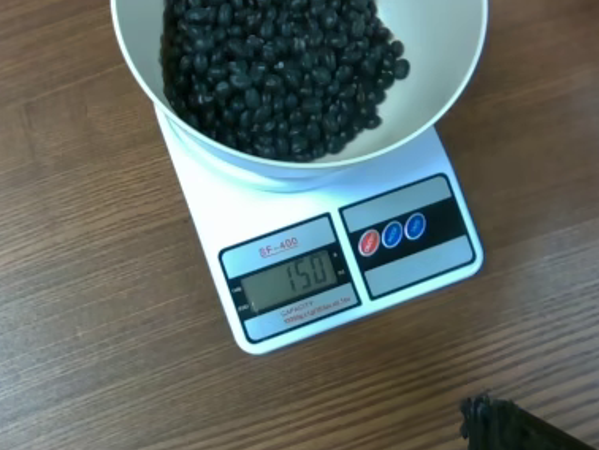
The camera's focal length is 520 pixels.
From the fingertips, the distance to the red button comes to 8.5 in.
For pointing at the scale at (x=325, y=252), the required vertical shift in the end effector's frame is down.
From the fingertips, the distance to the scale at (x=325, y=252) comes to 8.0 in.
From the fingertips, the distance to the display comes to 7.6 in.
